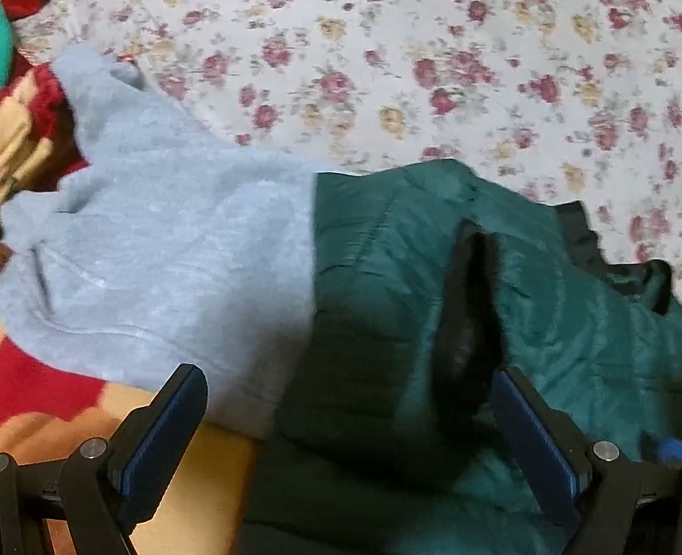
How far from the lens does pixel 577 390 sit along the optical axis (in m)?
0.18

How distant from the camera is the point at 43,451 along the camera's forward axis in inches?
5.39

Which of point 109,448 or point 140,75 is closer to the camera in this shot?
point 109,448

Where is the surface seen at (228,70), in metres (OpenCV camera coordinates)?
(-0.099, -0.181, 0.290)

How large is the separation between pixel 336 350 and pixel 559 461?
0.408ft

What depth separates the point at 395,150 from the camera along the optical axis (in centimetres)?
29.7

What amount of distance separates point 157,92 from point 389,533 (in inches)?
14.81

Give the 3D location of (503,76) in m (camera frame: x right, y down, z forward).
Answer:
(0.139, -0.172, 0.274)

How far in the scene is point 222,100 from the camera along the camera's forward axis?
0.30 meters

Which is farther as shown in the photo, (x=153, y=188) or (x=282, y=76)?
(x=282, y=76)

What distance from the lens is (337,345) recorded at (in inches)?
7.17

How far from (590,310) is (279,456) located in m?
0.20

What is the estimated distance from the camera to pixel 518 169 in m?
0.29

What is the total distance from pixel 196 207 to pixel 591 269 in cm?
29.8

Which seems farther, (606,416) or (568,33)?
(568,33)

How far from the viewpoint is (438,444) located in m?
0.17

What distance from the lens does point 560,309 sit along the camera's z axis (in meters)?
0.20

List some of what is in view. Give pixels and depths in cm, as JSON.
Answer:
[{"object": "green quilted jacket", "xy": [479, 363], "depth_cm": 16.1}]
